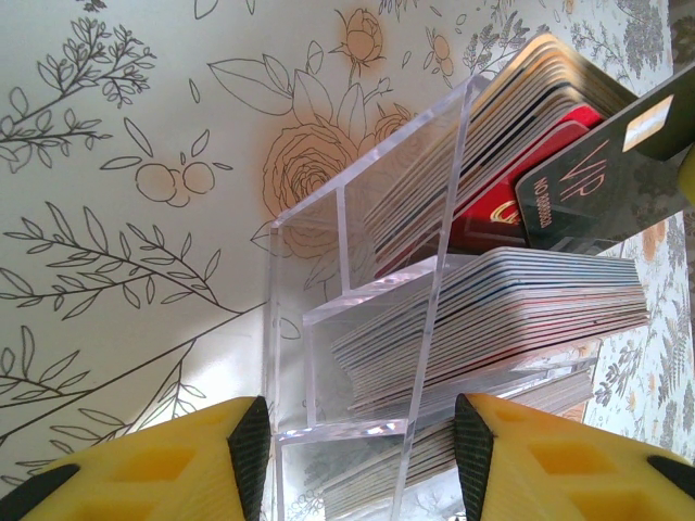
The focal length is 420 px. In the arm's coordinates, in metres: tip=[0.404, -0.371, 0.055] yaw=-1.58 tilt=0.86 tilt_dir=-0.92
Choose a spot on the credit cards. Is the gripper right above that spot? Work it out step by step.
Credit cards: at (510, 316)
Where the gripper would land: (359, 415)
Offset right in the picture ≈ 0.011 m
Offset up in the picture ≈ 0.023 m
Picture right, in the arm's axes = (cos(yaw), sin(yaw)) = (cos(-1.58), sin(-1.58)) = (-0.009, -1.000)
Picture up, in the arm's axes = (-sin(yaw), cos(yaw)) = (1.000, -0.009)
Move = offset right × picture right + offset up × picture up = 0.011 × (-0.009, -1.000) + 0.023 × (1.000, -0.009) = (0.023, -0.011) m
Goal = tip + move = (0.404, -0.371) + (0.023, -0.011) = (0.427, -0.382) m
Distance to move = √(0.023² + (-0.011)²) = 0.025 m
Lined up (within 0.02 m)? 0.025 ≥ 0.02, so no
